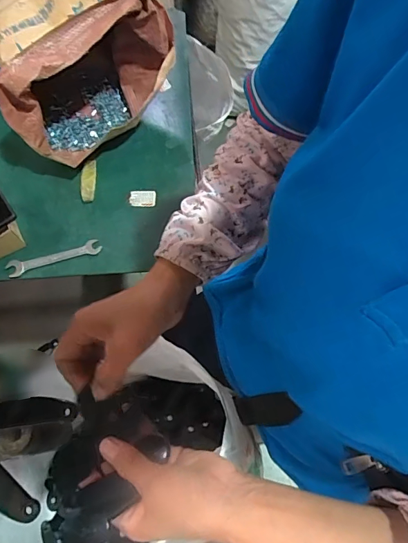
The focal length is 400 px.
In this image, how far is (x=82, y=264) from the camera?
589mm

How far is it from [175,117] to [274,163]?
16.29 inches

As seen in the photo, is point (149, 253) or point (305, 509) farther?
point (149, 253)

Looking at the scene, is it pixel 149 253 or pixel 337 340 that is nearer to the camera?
pixel 337 340

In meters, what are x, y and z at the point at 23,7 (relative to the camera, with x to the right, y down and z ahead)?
(-0.257, -0.375, 0.564)

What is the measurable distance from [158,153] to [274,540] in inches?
22.69

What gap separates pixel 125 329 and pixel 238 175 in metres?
0.167

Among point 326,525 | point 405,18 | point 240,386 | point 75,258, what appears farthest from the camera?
point 75,258

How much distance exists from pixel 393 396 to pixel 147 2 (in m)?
0.586

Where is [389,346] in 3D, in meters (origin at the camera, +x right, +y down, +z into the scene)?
(0.100, 0.040, 0.214)

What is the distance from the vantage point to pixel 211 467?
32.7cm

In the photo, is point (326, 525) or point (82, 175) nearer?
point (326, 525)

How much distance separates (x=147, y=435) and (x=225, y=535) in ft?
0.331

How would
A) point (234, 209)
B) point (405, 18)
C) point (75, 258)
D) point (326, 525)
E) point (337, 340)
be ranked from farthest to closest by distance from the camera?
point (75, 258)
point (234, 209)
point (326, 525)
point (337, 340)
point (405, 18)

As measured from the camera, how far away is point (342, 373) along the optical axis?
26.4 centimetres

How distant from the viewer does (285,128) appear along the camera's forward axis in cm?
31.2

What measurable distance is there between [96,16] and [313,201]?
1.601 feet

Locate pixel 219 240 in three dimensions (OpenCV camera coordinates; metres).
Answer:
(0.014, -0.027, 0.345)

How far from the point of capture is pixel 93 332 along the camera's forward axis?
32.9 centimetres

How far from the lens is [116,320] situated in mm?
323

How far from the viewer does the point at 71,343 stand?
0.333 metres

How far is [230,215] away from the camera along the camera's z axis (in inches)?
14.16

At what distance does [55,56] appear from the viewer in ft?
1.748
